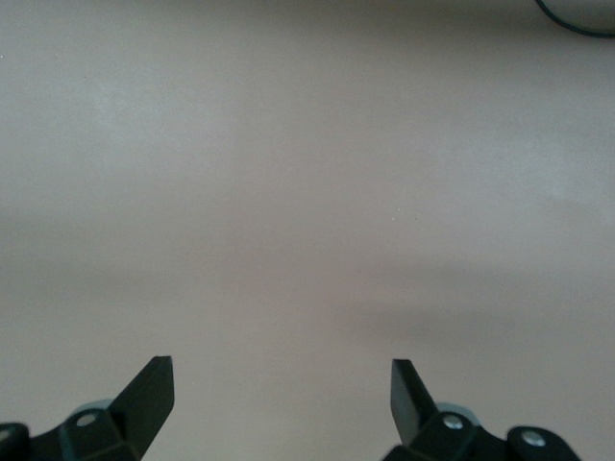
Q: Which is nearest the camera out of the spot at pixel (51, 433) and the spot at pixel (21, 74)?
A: the spot at pixel (51, 433)
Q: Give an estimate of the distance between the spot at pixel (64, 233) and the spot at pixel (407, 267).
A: 20.2 inches
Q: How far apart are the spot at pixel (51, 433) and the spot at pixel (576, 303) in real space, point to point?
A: 26.7 inches
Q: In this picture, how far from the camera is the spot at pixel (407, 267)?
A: 22.1 inches
